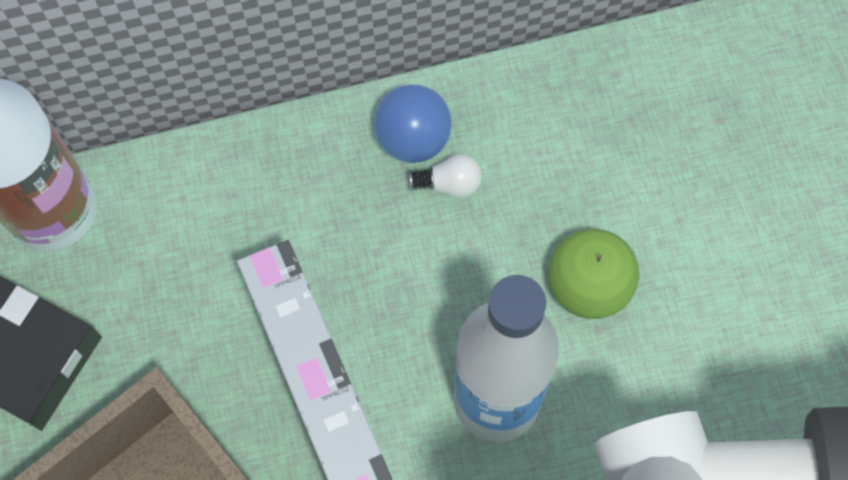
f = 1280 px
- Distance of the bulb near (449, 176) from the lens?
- 91.2 centimeters.
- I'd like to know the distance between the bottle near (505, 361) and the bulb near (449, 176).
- 22.6 centimeters.
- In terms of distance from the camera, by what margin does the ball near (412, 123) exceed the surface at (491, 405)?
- 12.4 centimeters.
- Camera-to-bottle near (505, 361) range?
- 71.8 centimeters.
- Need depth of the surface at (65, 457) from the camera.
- 80.2 centimeters.
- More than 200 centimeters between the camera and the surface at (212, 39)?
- No.
